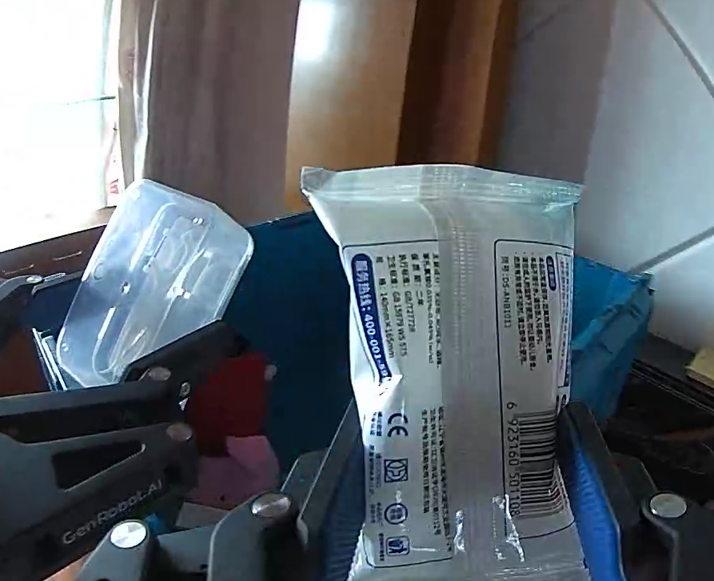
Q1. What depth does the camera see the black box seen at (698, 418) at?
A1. approximately 510 mm

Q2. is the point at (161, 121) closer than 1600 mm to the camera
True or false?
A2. true

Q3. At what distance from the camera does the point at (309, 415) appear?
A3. approximately 722 mm

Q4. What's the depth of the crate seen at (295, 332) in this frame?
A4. approximately 668 mm

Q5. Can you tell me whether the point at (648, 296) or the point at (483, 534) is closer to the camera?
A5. the point at (483, 534)

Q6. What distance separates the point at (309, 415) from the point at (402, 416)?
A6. approximately 643 mm

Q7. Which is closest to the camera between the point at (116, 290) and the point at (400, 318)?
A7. the point at (400, 318)

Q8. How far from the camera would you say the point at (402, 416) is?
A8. approximately 104 mm

